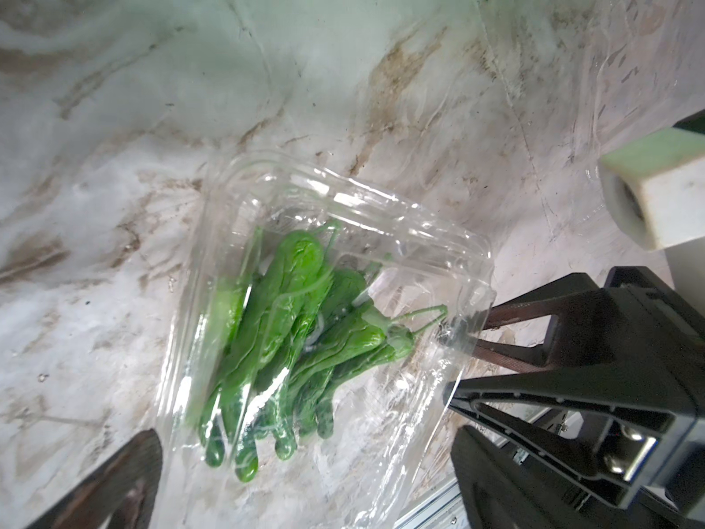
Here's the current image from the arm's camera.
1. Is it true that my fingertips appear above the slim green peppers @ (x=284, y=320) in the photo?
No
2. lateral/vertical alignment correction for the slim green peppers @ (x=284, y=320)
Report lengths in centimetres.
Left: 1.1 cm and up: 1.1 cm
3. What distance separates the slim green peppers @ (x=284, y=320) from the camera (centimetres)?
13.1 cm
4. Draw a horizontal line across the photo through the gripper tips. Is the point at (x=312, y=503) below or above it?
Below
